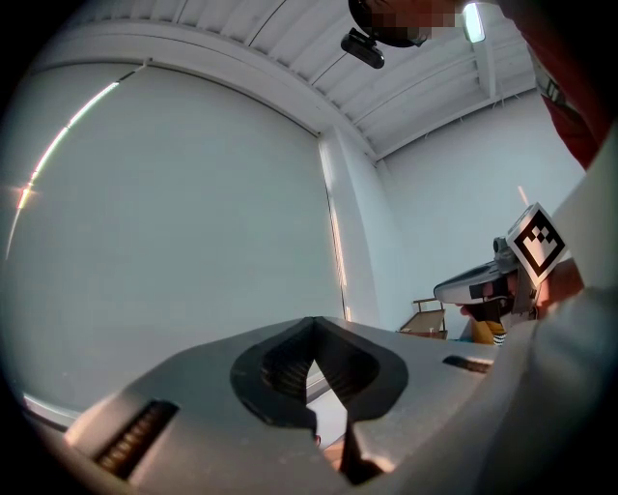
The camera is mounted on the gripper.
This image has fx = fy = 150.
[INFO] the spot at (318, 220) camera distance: 38 inches.
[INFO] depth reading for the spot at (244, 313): 20 inches.
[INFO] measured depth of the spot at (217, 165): 23 inches.
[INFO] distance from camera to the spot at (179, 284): 15 inches.
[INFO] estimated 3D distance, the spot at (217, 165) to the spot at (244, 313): 27 inches.
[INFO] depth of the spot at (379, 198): 56 inches.
